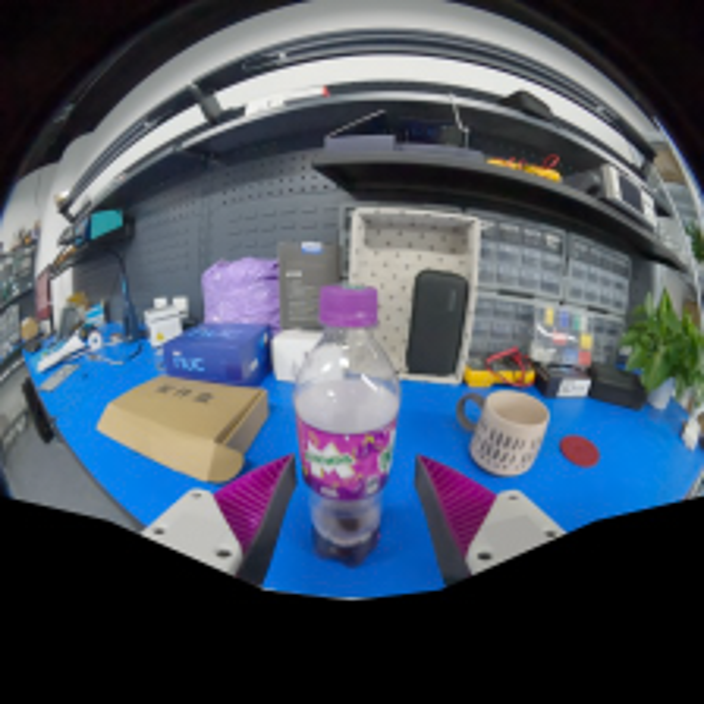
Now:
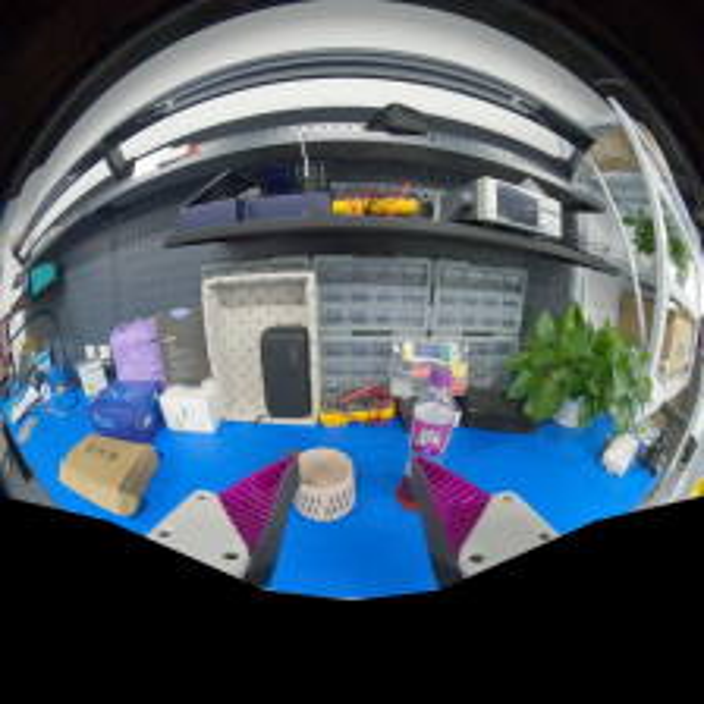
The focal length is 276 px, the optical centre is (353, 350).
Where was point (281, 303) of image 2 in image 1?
[433, 249]
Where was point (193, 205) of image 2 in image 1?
[341, 136]
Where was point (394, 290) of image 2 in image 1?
[536, 255]
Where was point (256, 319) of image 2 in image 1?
[403, 263]
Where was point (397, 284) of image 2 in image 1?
[539, 249]
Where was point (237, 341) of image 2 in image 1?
[377, 285]
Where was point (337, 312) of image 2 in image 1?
[486, 268]
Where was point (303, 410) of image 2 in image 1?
[448, 366]
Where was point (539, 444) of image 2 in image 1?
[643, 418]
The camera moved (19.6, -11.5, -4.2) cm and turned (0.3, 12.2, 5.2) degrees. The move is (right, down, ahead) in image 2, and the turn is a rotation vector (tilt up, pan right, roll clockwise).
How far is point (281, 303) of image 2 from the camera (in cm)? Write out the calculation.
Same point in image 1: (433, 249)
Lens distortion: too large to triangulate
Estimated depth ≈ 61.1 cm
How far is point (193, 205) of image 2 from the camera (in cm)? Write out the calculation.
Same point in image 1: (341, 136)
Lens distortion: too large to triangulate
Estimated depth ≈ 48.9 cm
